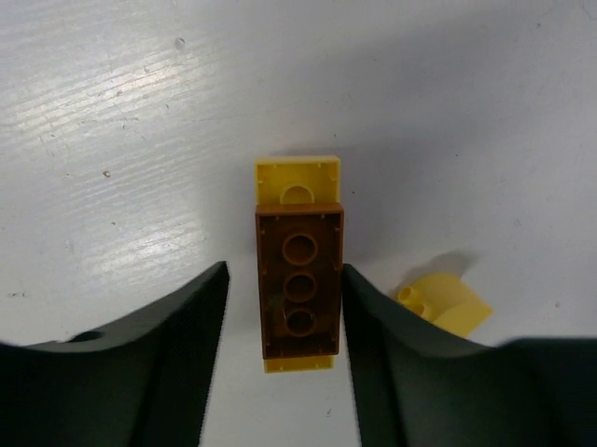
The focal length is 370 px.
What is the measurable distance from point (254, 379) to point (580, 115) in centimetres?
20.7

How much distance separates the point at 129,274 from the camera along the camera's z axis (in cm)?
17.4

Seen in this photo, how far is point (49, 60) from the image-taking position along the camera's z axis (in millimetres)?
139

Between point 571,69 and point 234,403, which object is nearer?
point 571,69

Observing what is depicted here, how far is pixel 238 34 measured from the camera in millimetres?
141

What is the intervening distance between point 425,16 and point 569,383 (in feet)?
0.496

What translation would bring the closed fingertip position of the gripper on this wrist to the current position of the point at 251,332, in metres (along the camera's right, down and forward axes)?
(-0.018, 0.038, 0.041)

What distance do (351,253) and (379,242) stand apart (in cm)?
1.5

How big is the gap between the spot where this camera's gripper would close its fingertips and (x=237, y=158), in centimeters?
5.2

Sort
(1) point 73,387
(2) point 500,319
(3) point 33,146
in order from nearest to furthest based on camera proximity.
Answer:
(1) point 73,387, (3) point 33,146, (2) point 500,319

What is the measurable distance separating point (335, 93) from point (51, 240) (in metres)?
0.143

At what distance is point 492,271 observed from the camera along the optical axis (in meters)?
0.188

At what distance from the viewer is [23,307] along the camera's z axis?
17.6cm

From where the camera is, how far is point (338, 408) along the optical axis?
0.703ft

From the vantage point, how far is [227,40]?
0.142m

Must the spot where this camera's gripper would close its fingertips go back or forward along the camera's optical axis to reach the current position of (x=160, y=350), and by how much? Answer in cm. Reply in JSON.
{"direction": "back", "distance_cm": 7.4}

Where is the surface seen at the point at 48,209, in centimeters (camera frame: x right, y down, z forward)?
(-11.0, -0.7, 16.0)

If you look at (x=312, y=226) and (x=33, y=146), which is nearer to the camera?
(x=312, y=226)

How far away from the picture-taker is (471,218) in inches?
6.97

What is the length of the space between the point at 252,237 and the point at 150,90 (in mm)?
75

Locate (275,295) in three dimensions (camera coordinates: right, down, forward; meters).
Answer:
(-0.008, 0.026, 0.138)

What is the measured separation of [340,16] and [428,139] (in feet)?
0.208

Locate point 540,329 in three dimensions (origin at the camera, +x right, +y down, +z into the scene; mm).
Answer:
(138, 59, 204)

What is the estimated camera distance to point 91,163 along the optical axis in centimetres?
15.4

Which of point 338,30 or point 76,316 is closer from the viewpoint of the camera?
point 338,30

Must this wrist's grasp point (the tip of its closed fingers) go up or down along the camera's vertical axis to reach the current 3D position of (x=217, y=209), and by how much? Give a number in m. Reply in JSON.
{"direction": "up", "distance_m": 0.025}

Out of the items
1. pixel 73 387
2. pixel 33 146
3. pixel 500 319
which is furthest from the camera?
pixel 500 319
